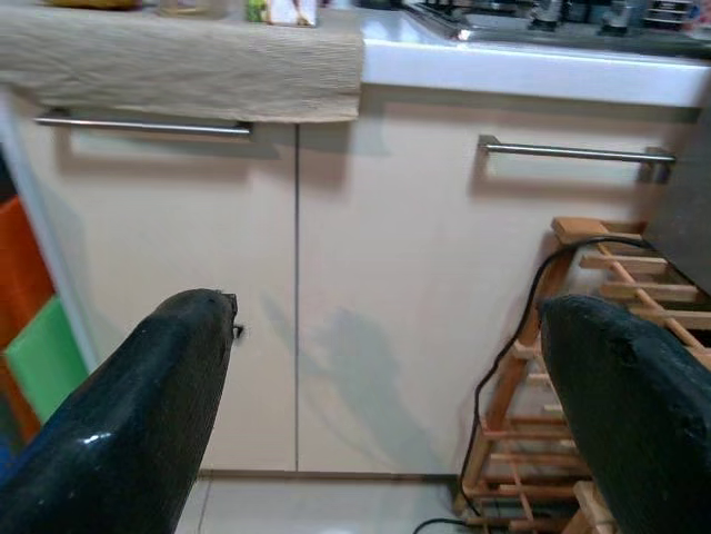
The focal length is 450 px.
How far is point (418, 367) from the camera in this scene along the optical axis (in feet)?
2.098

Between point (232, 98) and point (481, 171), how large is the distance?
260 millimetres

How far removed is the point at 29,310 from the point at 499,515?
0.784 m

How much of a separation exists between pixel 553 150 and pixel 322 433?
0.543 meters

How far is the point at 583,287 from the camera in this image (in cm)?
51.7

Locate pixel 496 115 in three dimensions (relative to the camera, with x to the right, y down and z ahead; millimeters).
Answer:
(137, -144, 443)

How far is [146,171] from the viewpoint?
1.537 feet

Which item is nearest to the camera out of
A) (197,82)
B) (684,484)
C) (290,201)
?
(684,484)

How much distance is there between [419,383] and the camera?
2.165 ft

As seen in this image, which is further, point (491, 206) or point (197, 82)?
point (491, 206)

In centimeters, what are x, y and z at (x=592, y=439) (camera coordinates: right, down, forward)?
(4.3, 3.2, 8.1)

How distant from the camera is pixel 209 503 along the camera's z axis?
2.664 ft

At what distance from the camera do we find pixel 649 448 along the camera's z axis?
6.6 cm

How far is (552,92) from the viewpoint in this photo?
1.401 feet

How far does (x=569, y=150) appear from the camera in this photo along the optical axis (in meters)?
0.450

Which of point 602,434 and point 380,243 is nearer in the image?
point 602,434

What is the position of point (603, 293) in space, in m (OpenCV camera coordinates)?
(0.253, 0.033, 0.459)

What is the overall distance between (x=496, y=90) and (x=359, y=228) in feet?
0.655

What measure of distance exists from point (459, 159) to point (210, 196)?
269 mm

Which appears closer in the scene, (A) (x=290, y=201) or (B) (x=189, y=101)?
(B) (x=189, y=101)

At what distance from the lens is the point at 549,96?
1.406ft

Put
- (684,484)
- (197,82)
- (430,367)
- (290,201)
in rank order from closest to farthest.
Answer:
(684,484) → (197,82) → (290,201) → (430,367)

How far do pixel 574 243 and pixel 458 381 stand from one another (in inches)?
10.88
